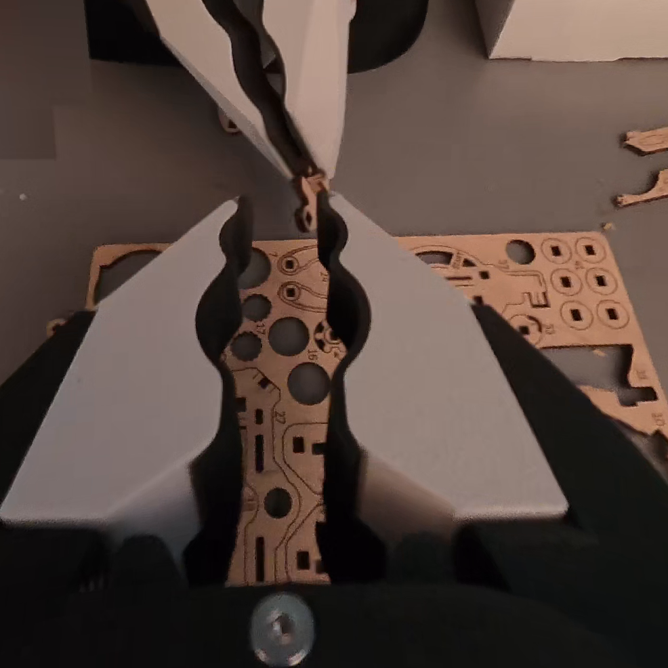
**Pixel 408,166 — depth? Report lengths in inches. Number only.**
8.1

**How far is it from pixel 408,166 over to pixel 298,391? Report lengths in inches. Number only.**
3.8

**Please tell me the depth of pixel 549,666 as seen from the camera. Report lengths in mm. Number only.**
55

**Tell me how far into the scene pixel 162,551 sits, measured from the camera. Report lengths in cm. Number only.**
6.2

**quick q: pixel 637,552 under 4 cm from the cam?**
No.

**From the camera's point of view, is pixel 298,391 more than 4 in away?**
Yes.

